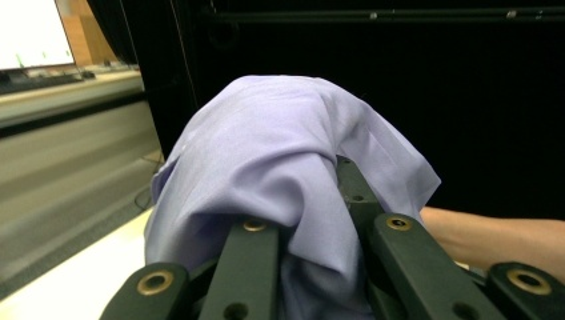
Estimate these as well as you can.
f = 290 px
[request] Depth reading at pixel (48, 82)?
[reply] About 1.4 m.
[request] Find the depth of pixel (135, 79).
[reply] About 1.6 m.
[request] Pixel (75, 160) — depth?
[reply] About 1.4 m.
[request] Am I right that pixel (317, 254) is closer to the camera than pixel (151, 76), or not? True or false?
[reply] True.
